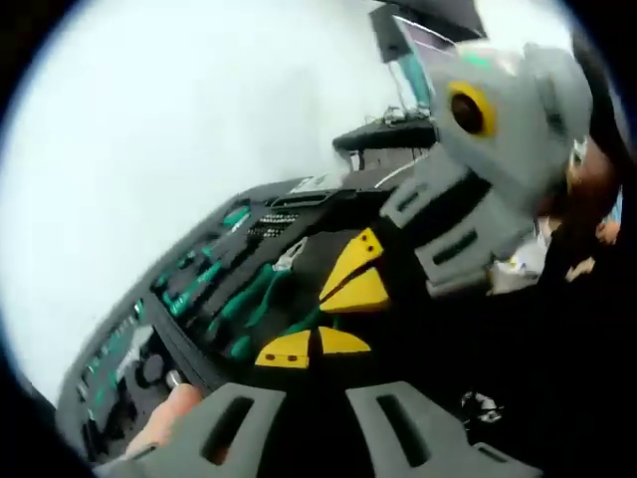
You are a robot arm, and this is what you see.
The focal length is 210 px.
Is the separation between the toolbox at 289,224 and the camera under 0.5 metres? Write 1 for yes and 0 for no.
1
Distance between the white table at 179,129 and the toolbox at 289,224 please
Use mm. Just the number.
558
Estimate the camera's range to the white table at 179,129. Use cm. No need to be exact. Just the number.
48
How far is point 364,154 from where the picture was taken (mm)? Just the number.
1192
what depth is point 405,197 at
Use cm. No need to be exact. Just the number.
12
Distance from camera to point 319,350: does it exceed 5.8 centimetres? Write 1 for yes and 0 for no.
1
